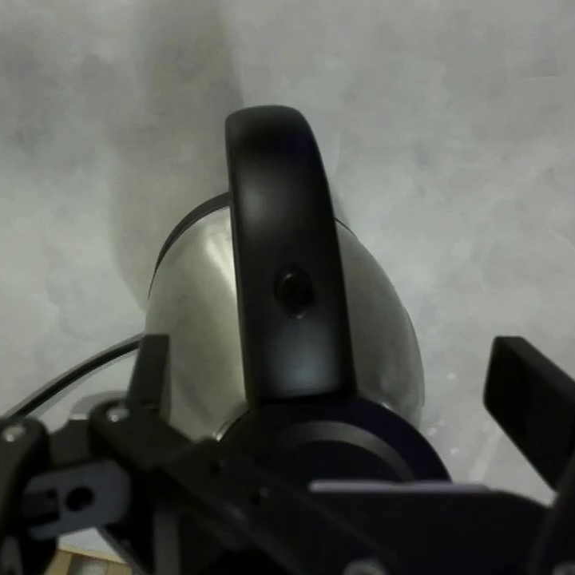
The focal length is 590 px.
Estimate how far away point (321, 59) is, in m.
0.391
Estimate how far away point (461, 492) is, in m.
0.096
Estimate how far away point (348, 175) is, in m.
0.417
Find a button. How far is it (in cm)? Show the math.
Position in the image: (295, 291)
Edge pixels: (282, 275), (310, 306)
Size in pixels = √((310 − 282)² + (306 − 275)²) = 42 px
Physical size ≈ 1.4 cm
Distance = focal length × physical size / size in pixels = 590 × 1.4 / 42 = 19.7 cm
